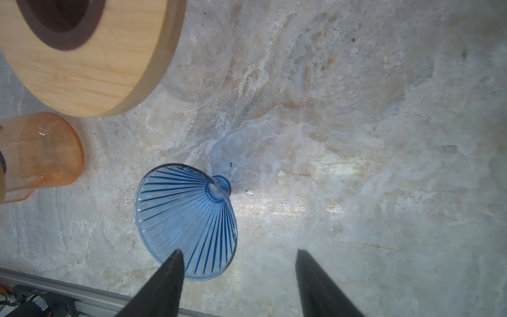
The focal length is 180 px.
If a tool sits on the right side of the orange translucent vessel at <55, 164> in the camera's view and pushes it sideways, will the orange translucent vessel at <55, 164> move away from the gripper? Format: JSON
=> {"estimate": "yes"}
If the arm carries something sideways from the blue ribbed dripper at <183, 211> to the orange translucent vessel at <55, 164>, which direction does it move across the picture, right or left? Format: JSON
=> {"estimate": "left"}
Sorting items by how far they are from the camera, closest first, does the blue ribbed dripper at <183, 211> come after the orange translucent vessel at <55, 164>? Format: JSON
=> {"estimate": "no"}
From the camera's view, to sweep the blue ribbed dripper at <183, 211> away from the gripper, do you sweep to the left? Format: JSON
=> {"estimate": "yes"}
